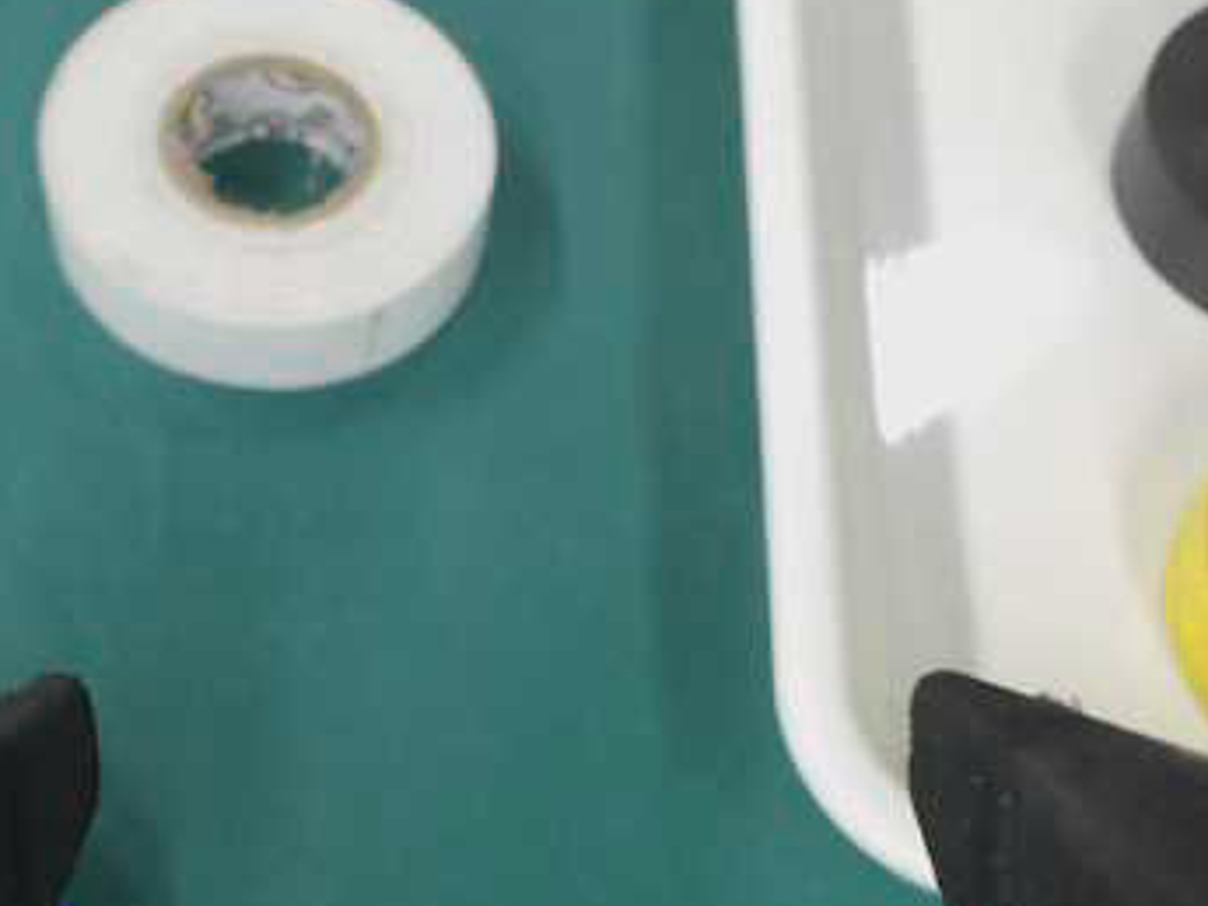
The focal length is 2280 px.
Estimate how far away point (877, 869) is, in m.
0.346
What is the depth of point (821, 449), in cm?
33.2
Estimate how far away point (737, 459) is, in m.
0.378
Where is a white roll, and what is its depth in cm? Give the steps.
Pixel: (306, 288)
Endpoints: (43, 178), (495, 178)
Span in pixels = 495 - 43 = 452 px
Actual span ~ 7.4 cm
Depth = focal length * actual span / span in pixels = 2280 * 7.4 / 452 = 37.3 cm
